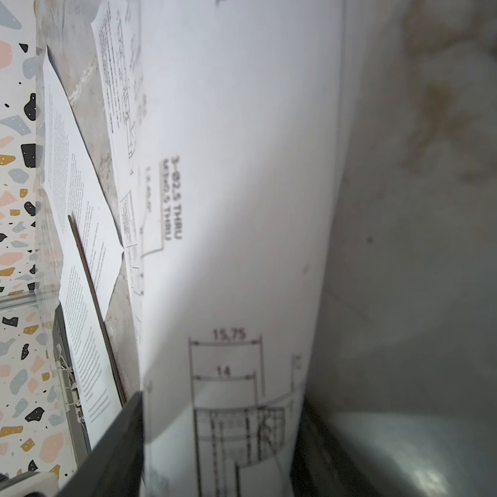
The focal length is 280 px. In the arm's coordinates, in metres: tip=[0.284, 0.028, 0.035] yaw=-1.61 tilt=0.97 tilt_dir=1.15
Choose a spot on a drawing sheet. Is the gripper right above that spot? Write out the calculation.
Drawing sheet: pixel (227, 78)
Where the gripper would land: (261, 379)
Gap right in the picture ≈ 0.022 m (measured in the arm's xy plane; from this camera angle, the point appears left of the landing spot)
Gap up in the picture ≈ 0.088 m
Picture right, in the arm's axes = (cos(yaw), sin(yaw)) = (cos(-1.61), sin(-1.61)) = (-0.039, -0.999)
Picture up, in the arm's axes = (-sin(yaw), cos(yaw)) = (0.999, -0.039)
Move = gap right * picture right + gap up * picture up = 0.022 * (-0.039, -0.999) + 0.088 * (0.999, -0.039) = (0.087, -0.025) m
Goal = tip + move = (0.284, 0.028) + (0.087, -0.025) = (0.371, 0.003) m
Distance to move = sqrt(0.087^2 + (-0.025)^2) = 0.091 m
Lined up (within 0.02 m)? 0.091 >= 0.02, so no
